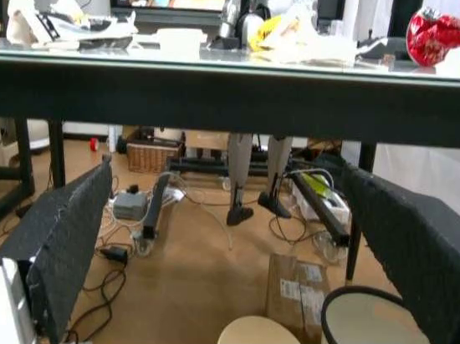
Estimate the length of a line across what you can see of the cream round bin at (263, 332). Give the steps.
True size: about 17.9 cm
Edge pixels: (222, 332), (289, 332)
Apparent size = 289 - 222 = 67 px
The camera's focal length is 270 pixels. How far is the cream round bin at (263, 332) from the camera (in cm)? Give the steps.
Depth = focal length * true size / apparent size = 270 * 17.9 / 67 = 72.1 cm
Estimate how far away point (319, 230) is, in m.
1.66
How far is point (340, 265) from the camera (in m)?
1.35
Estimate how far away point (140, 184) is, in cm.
206.3
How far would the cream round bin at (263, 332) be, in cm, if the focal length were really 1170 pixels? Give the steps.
Depth = focal length * true size / apparent size = 1170 * 17.9 / 67 = 312.6 cm
